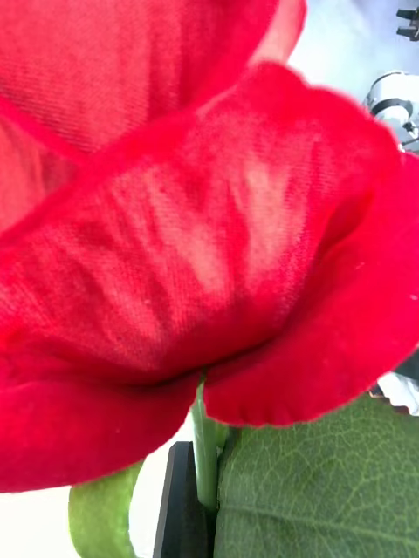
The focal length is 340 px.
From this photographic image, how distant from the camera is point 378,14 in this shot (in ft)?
9.12

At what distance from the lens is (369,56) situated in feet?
8.53

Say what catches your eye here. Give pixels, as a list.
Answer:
- red rose (193,219)

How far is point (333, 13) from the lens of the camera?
7.693 ft

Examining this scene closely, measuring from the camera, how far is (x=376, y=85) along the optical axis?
129.0 cm

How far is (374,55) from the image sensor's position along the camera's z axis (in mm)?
2652

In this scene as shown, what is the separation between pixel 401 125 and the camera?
1.26 meters

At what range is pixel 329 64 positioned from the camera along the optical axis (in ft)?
7.31
